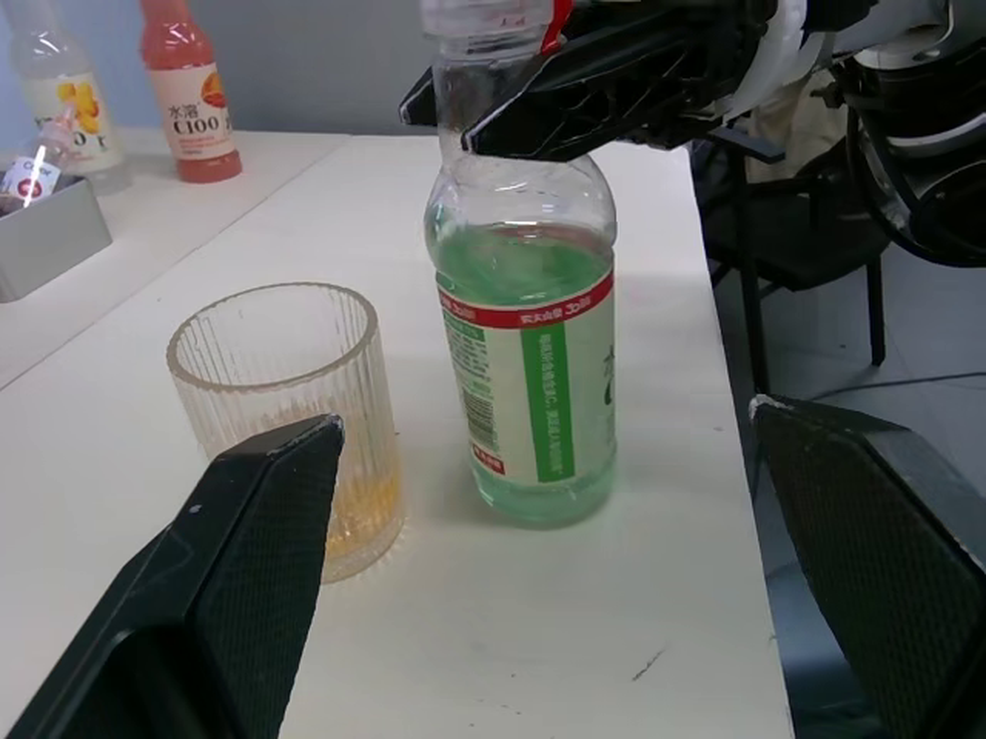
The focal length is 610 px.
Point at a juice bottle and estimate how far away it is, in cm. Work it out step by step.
Pixel: (176, 50)
Edge pixels: (158, 97), (220, 79)
Span in the image = sqrt((220 - 158)**2 + (97 - 79)**2) = 65 px
True span ~ 5.9 cm
Depth = focal length * true span / span in the image = 610 * 5.9 / 65 = 55.4 cm
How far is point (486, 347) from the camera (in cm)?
20.0
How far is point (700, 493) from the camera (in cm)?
25.3
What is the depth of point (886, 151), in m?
0.274
